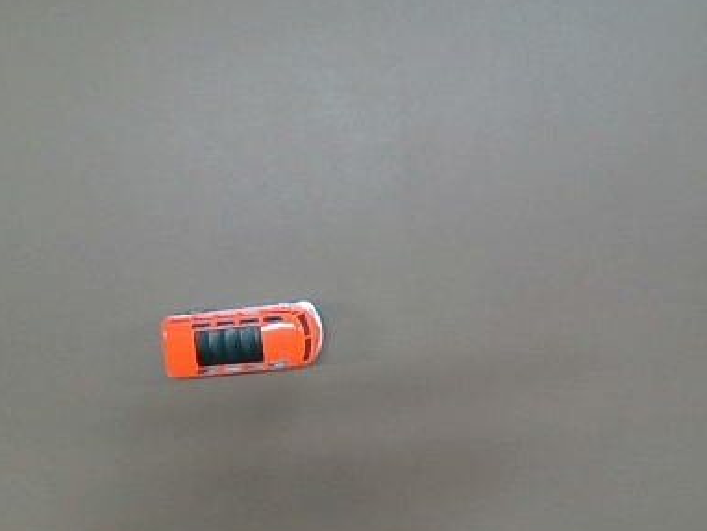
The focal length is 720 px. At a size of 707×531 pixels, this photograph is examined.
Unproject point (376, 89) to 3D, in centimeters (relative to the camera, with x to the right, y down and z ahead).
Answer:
(1.9, -14.0, 58.0)

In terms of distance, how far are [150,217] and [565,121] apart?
34.5cm

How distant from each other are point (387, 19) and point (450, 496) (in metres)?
0.397

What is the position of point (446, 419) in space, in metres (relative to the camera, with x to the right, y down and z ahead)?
(0.078, 0.129, 0.598)

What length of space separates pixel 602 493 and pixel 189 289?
38.9 cm

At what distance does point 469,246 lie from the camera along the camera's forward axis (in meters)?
0.589

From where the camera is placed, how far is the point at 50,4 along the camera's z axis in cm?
57.5

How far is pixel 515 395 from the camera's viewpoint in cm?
59.6

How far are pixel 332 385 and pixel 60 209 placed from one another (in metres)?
0.265

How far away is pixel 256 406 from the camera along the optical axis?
1.962 ft

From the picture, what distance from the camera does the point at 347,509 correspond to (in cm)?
60.3

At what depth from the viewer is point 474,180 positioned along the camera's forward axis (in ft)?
1.920

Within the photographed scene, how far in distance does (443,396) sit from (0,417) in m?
0.372

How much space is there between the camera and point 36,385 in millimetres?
595

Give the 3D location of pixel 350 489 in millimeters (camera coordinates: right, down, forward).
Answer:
(-2, 191, 602)

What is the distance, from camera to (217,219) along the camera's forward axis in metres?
0.588

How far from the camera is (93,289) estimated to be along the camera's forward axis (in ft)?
1.939

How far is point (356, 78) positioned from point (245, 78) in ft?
0.291
